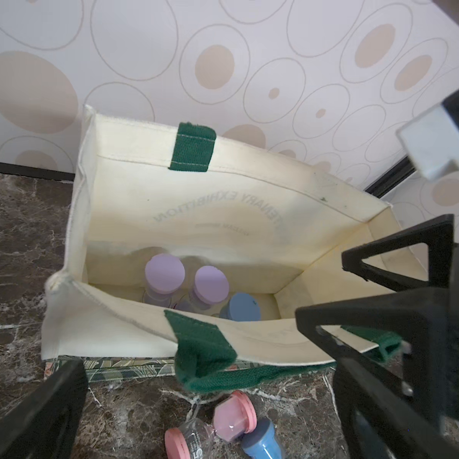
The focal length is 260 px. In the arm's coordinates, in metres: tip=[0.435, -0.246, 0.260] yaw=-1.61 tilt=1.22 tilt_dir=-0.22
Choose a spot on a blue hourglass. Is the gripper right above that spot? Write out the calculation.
Blue hourglass: at (245, 307)
Where the gripper would land: (104, 432)
Error right in the image ≈ 0.116 m
Error up in the image ≈ 0.107 m
Image right, in the arm's axes = (cos(yaw), sin(yaw)) = (cos(-1.61), sin(-1.61)) = (-0.039, -0.999)
Image up, in the arm's axes = (-sin(yaw), cos(yaw)) = (0.999, -0.039)
Move = error right * image right + error up * image up = 0.116 * (-0.039, -0.999) + 0.107 * (0.999, -0.039) = (0.102, -0.120) m
New position = tip + move = (0.435, -0.246) + (0.102, -0.120) = (0.537, -0.366) m
Distance to move = sqrt(0.102^2 + (-0.120)^2) = 0.157 m
Lined up (within 0.02 m)? 0.157 >= 0.02, so no
